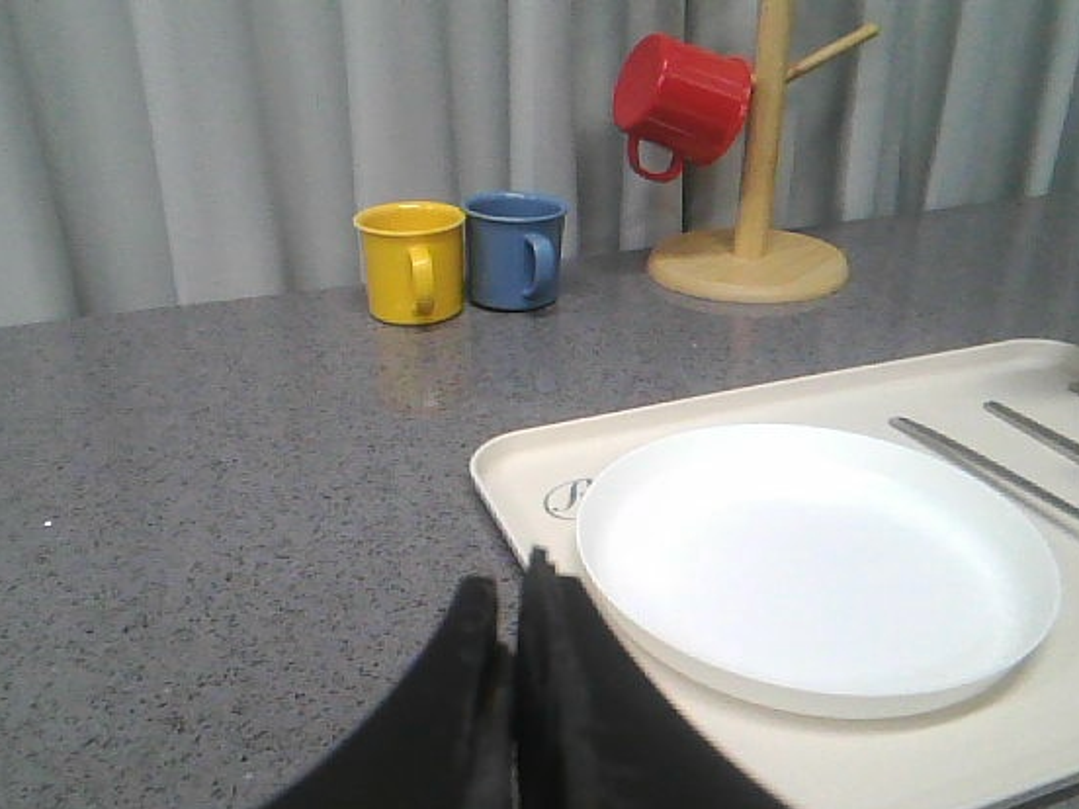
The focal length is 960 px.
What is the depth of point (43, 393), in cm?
57.4
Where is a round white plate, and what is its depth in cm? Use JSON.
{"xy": [818, 571], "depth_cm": 39.4}
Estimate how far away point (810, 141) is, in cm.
83.4
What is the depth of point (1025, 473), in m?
0.465
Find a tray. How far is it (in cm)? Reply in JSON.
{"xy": [886, 782], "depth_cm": 30.0}
